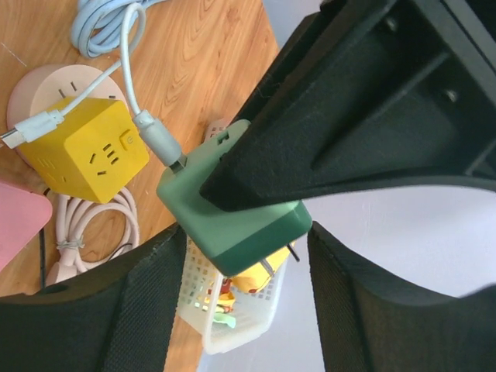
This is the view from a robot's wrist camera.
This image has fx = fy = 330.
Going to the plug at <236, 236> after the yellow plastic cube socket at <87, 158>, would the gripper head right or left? right
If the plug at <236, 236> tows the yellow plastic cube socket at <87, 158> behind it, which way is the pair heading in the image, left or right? right
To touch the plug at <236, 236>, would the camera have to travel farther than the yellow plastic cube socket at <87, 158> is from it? no
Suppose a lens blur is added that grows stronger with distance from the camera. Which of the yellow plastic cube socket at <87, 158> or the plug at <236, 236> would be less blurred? the plug
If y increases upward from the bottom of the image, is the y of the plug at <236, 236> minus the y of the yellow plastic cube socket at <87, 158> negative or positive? negative
